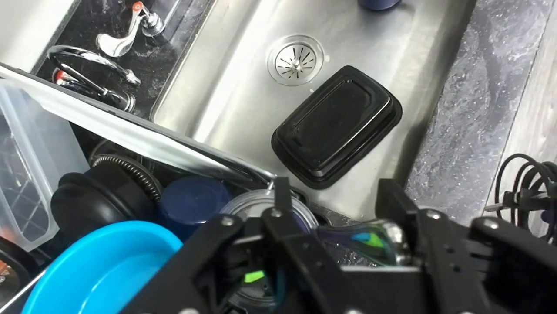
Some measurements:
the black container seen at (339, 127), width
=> The black container seen at (339, 127): about 15.3 cm.
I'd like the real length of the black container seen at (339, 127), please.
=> Around 22.2 cm, longest side.
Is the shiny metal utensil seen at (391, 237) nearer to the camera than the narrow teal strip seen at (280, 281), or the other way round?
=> The closer one is the narrow teal strip.
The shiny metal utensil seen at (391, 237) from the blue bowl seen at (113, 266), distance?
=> I get 21.2 cm.
